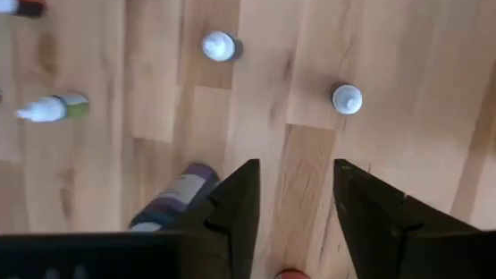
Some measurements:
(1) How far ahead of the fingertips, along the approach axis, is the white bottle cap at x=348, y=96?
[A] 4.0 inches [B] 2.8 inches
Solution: [B]
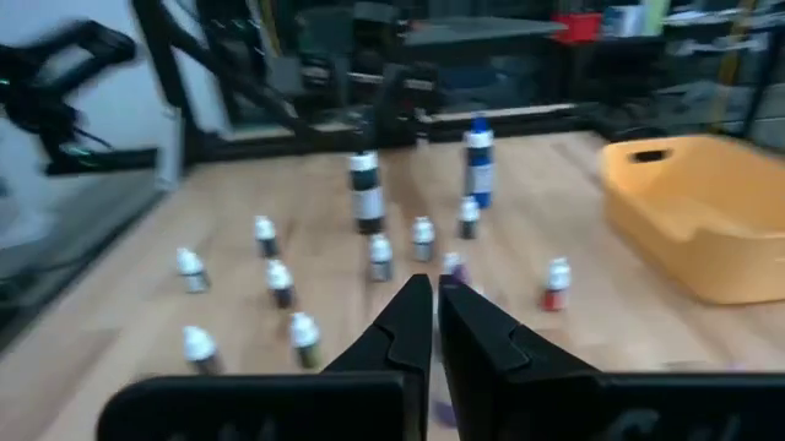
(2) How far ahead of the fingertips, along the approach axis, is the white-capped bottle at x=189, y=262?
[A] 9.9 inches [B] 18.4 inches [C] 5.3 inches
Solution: [A]
